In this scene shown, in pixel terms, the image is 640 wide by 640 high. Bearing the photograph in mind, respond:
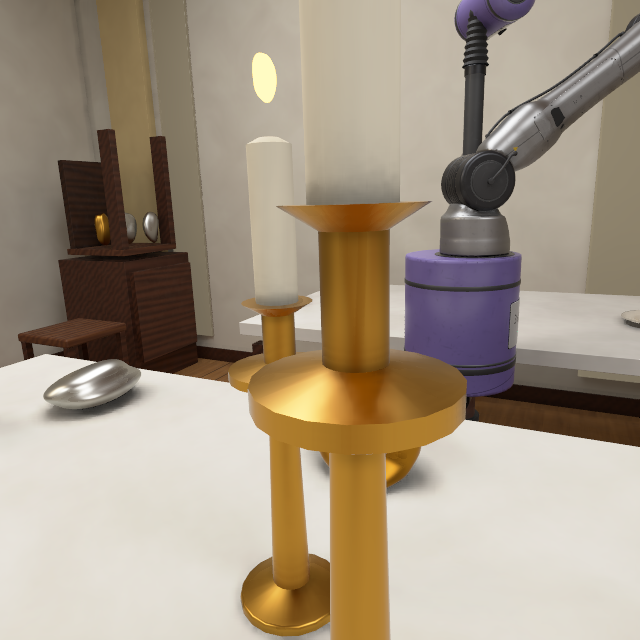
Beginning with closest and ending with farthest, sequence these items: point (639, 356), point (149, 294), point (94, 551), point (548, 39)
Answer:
point (94, 551) → point (639, 356) → point (548, 39) → point (149, 294)

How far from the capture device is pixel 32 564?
1.769 feet

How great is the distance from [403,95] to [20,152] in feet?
8.60

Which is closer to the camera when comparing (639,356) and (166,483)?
(166,483)

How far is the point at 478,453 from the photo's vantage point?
0.74 m

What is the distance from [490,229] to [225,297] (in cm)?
277.9

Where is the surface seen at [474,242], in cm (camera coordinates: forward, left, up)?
(120.0, -37.0, 18.6)

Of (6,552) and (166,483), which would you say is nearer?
(6,552)

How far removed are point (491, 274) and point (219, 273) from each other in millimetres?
2797

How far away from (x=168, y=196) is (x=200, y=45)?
1020 millimetres

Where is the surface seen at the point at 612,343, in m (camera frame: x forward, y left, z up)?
(1.550, -0.906, -0.073)

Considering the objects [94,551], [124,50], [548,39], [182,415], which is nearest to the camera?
[94,551]

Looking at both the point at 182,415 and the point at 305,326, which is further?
the point at 305,326

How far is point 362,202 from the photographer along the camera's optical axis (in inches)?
6.91

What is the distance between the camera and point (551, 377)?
2.85 meters

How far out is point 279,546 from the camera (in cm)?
45.9

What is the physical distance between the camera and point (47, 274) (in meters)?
3.71

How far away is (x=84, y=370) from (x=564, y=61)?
2.65m

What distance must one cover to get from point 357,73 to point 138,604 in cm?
50.9

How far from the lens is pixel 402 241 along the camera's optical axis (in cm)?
305.0

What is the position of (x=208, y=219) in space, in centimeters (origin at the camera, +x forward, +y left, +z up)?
(364.6, 81.2, 73.2)

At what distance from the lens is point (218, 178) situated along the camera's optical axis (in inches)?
138.96

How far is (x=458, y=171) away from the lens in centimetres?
119.4
